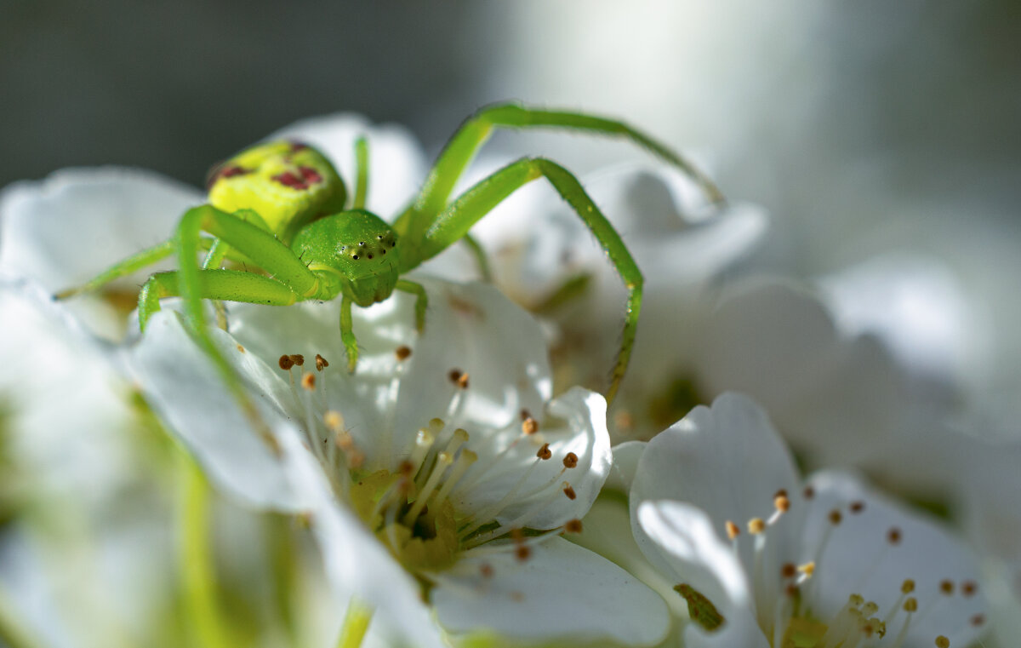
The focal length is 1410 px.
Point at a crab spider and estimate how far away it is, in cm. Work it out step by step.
Position in the image: (357, 243)
Edge pixels: (61, 294), (710, 181)
Span in the image = √((710 − 61)² + (294 − 181)²) = 659 px
Actual span ≈ 1.8 cm
Distance from the camera = focal length × actual span / span in the image = 1410 × 1.8 / 659 = 3.9 cm
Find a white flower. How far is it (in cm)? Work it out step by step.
Position in the image: (415, 461)
Edge pixels: (158, 318), (664, 612)
Span in the image = √((664 − 158)² + (612 − 318)²) = 585 px
Actual span ≈ 1.4 cm
Distance from the camera = focal length × actual span / span in the image = 1410 × 1.4 / 585 = 3.4 cm
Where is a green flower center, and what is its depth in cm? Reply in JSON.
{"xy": [399, 522], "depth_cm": 3.5}
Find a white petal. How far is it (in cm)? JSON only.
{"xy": [550, 597], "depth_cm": 3.1}
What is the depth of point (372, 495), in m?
0.04
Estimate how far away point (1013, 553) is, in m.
0.04
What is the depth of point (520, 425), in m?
0.04
